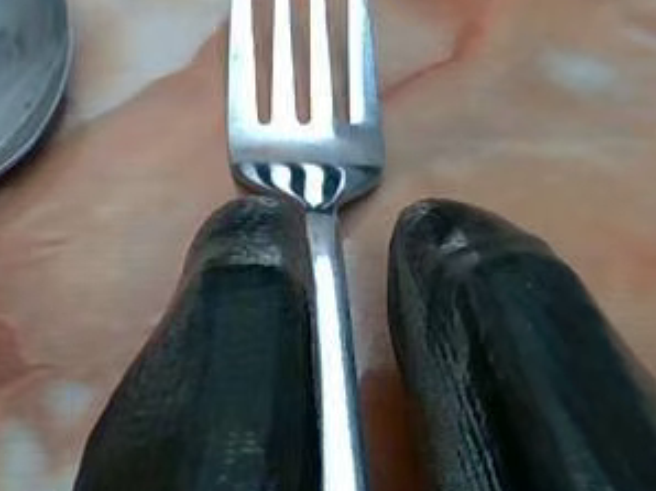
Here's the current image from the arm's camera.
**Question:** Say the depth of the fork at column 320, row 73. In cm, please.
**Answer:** ~14.9 centimetres.

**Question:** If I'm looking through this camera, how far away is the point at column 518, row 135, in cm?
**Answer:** ~14.2 centimetres.

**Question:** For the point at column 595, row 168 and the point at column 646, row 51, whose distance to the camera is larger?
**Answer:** The point at column 646, row 51.

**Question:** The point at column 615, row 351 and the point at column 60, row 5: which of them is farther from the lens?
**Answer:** The point at column 60, row 5.

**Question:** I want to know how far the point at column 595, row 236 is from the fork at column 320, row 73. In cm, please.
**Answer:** ~5.1 centimetres.

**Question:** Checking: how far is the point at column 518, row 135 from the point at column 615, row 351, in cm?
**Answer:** ~6.8 centimetres.

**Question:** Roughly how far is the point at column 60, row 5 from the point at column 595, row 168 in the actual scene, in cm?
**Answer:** ~8.6 centimetres.

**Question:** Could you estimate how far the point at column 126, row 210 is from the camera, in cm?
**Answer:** ~12.4 centimetres.

